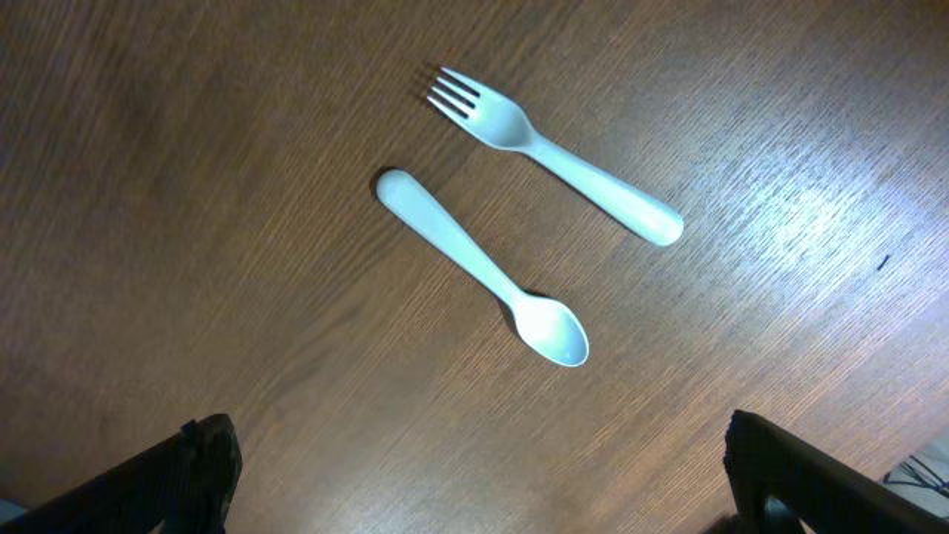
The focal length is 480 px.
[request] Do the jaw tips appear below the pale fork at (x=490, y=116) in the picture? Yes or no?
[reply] yes
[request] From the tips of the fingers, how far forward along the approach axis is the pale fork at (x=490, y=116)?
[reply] 18.9 centimeters
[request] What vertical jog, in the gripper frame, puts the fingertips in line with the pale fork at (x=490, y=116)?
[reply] 3.8 centimeters up
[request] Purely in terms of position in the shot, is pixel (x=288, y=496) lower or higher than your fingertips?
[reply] lower
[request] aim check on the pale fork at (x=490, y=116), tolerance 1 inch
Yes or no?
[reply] no
